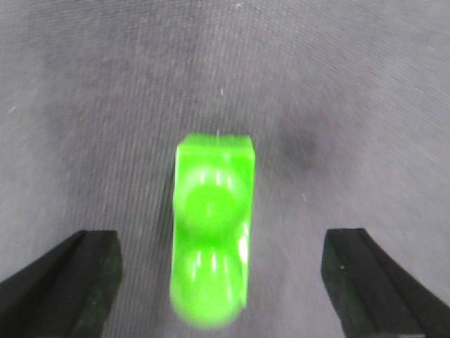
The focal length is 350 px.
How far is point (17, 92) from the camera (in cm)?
16.5
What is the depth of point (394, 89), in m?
0.158
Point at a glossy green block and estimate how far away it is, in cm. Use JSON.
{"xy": [214, 165], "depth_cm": 12.3}
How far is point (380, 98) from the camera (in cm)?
15.9
